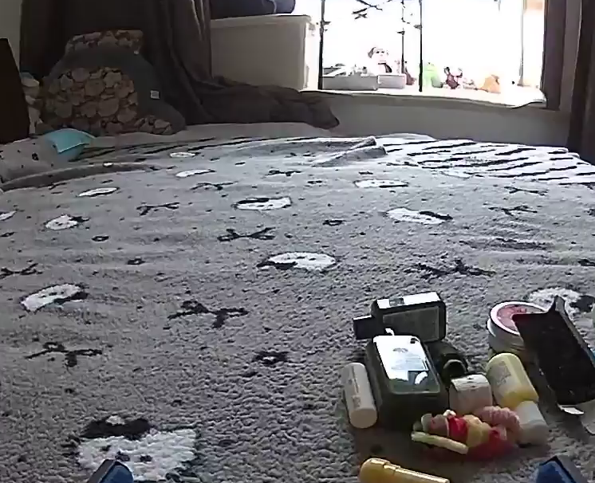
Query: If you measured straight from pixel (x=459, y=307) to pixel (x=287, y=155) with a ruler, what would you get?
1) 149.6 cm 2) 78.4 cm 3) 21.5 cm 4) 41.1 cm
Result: 2
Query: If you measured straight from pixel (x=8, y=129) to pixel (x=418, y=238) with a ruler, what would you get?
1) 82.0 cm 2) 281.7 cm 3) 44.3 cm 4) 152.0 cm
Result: 4
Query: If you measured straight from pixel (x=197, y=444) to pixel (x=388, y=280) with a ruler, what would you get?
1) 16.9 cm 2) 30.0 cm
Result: 2
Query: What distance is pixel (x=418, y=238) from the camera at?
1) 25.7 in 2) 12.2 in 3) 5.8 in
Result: 1
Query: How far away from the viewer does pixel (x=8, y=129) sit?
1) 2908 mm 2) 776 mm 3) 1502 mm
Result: 3
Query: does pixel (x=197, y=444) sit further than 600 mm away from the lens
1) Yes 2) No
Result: 2
